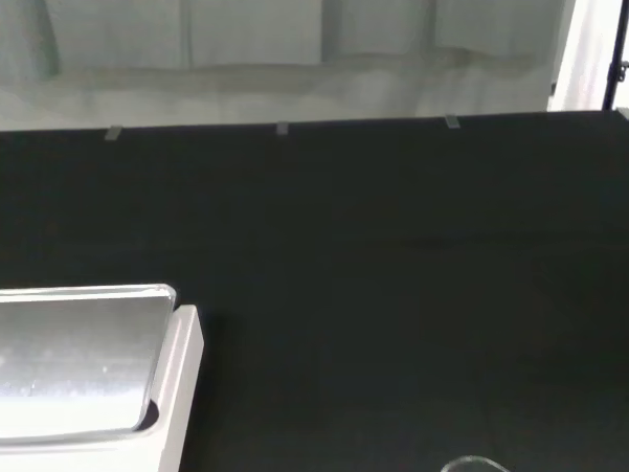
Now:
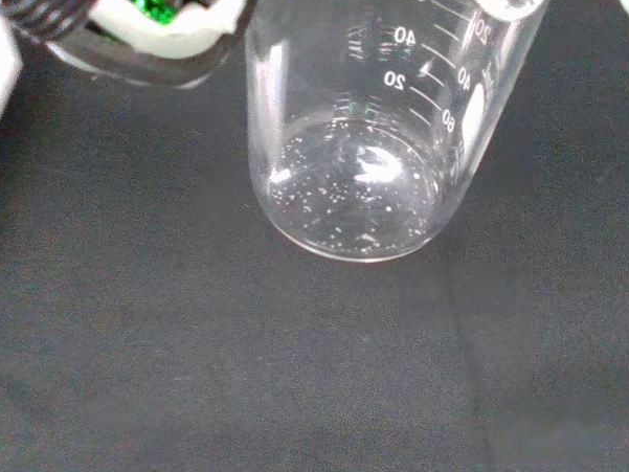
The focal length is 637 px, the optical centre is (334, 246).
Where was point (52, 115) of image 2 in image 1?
[224, 376]
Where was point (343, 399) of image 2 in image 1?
out of view
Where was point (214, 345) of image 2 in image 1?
out of view
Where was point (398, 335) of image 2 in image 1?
out of view
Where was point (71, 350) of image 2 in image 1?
out of view
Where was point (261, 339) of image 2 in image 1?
out of view
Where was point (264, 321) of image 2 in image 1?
out of view
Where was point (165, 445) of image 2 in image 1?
out of view
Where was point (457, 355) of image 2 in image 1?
out of view
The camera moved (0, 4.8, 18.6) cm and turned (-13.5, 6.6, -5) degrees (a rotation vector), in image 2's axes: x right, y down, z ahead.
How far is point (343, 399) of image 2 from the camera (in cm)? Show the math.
Match in image 1: out of view, so can't triangulate
Estimated depth ~ 29.8 cm
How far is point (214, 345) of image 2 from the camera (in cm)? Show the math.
Match in image 1: out of view, so can't triangulate
Estimated depth ~ 30.7 cm
